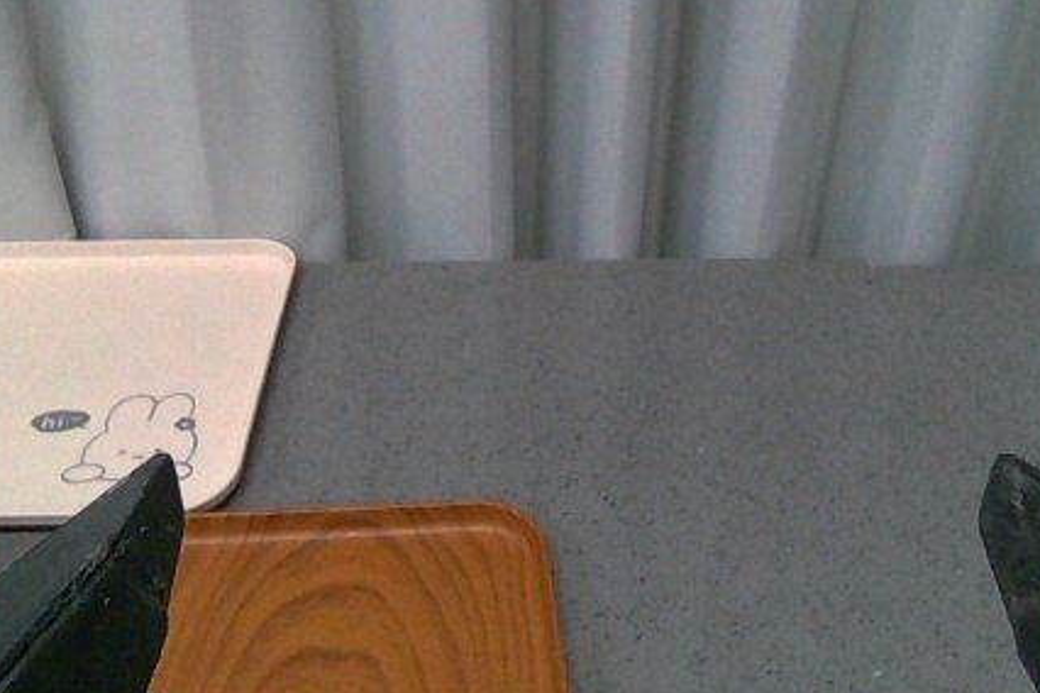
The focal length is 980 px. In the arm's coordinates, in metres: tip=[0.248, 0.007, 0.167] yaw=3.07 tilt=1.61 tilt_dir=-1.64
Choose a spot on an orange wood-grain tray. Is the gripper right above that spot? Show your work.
Orange wood-grain tray: pixel (364, 674)
Where the gripper would land: below the image
Gap right in the image ≈ -0.065 m
Gap up in the image ≈ 0.199 m
Image right, in the arm's axes = (cos(yaw), sin(yaw)) = (cos(3.07), sin(3.07)) = (-0.997, 0.072)
Image up, in the arm's axes = (-sin(yaw), cos(yaw)) = (-0.072, -0.997)
Move = gap right × image right + gap up × image up = -0.065 × (-0.997, 0.072) + 0.199 × (-0.072, -0.997) = (0.050, -0.203) m
Goal = tip + move = (0.248, 0.007) + (0.050, -0.203) = (0.298, -0.196) m
Distance to move = √(0.050² + (-0.203)²) = 0.209 m
Lined up (within 0.02 m)? 0.209 ≥ 0.02, so no
